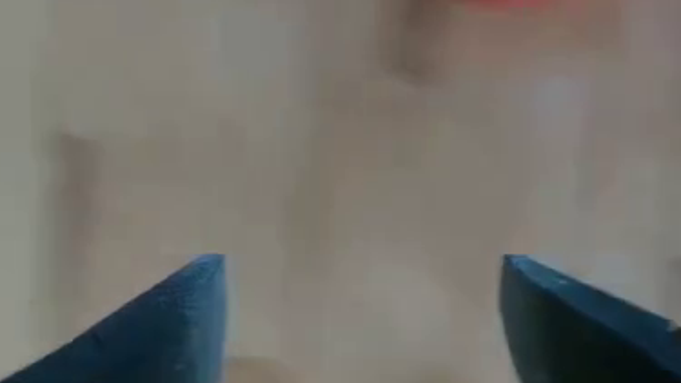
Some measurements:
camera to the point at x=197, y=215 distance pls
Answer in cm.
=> Close to 17.9 cm.
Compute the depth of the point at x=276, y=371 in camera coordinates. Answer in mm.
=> 180 mm.
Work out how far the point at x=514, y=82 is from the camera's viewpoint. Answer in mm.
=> Somewhere near 159 mm.
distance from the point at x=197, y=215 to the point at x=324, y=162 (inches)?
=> My estimate is 1.7 in.
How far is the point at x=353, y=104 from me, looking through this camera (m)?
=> Maybe 0.167 m.
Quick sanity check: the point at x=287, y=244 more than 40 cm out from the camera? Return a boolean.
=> false
